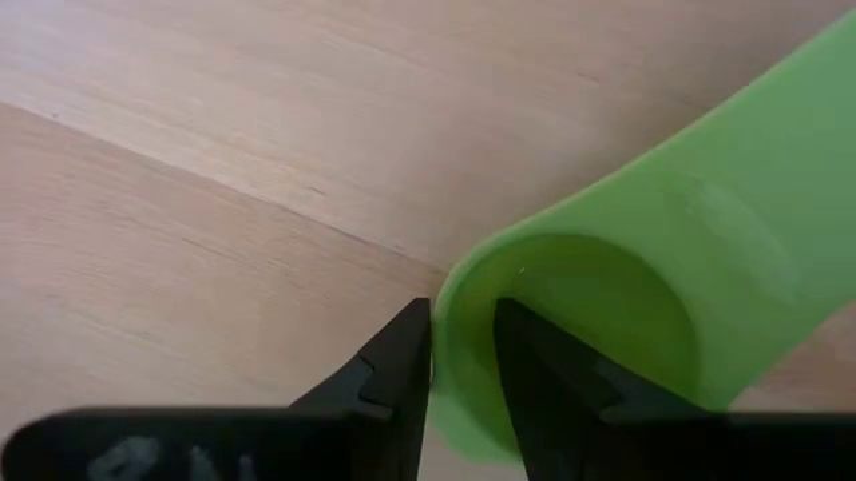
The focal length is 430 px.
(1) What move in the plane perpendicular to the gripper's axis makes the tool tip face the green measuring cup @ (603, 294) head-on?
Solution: 0.030 metres right, 0.010 metres up
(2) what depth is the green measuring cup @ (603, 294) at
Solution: 0.099 metres
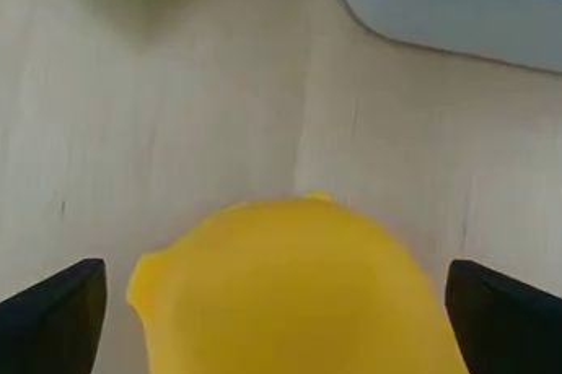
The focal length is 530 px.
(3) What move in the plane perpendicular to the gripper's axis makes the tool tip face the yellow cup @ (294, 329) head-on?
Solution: 0.006 metres right, 0.017 metres down
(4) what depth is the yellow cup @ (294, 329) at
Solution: 0.122 metres
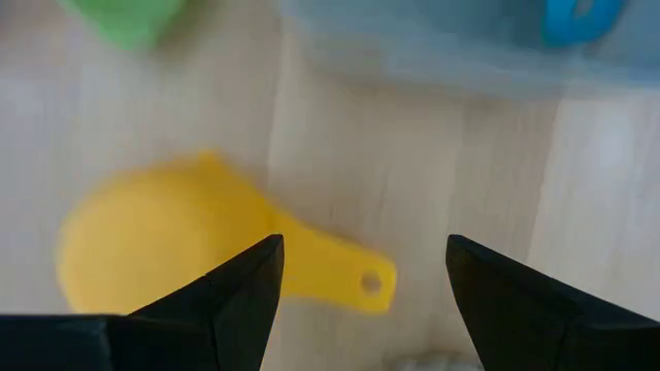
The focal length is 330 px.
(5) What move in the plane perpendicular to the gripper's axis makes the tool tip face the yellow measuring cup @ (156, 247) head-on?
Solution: 0.074 metres left, 0.006 metres down
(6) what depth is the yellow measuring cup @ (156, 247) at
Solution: 0.120 metres
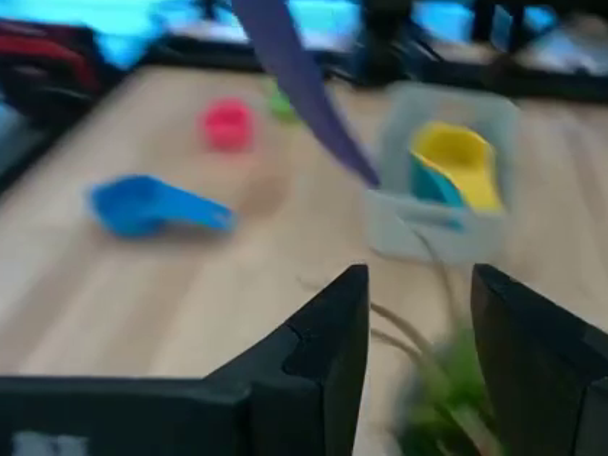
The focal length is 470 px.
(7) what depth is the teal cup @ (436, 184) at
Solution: 0.455 metres
